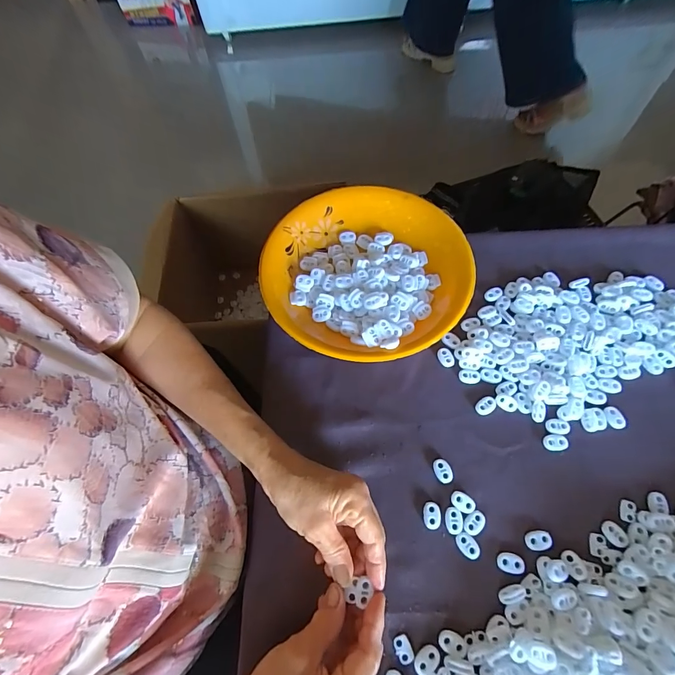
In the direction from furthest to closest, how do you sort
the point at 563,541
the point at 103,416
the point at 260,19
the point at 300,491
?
the point at 260,19, the point at 563,541, the point at 300,491, the point at 103,416

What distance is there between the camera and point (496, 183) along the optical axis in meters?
0.735

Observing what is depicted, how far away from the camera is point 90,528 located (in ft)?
0.724

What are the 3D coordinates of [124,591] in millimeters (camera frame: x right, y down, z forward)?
(-150, 179, 262)

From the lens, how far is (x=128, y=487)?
26.4cm

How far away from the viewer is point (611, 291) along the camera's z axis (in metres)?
0.441

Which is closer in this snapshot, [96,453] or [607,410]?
[96,453]

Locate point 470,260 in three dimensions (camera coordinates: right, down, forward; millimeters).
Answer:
(150, -86, 420)

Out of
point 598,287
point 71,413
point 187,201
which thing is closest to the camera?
point 71,413

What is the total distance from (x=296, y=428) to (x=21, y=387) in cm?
23.6

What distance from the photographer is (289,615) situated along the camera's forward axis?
1.024 feet

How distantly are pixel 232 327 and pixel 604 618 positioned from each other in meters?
0.612

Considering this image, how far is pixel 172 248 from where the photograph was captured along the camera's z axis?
3.869 feet

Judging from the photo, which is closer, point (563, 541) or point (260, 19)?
point (563, 541)

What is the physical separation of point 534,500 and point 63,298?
0.425 metres

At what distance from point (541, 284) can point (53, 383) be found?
0.484m

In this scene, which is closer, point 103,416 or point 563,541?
point 103,416

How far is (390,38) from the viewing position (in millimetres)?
1870

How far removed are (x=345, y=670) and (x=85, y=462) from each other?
22.1cm

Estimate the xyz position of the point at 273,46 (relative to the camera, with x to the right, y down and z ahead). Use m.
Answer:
(-0.337, -1.527, 1.956)

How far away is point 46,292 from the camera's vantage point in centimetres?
24.4

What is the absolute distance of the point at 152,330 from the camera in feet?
1.179

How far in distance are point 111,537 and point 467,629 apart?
0.935 feet
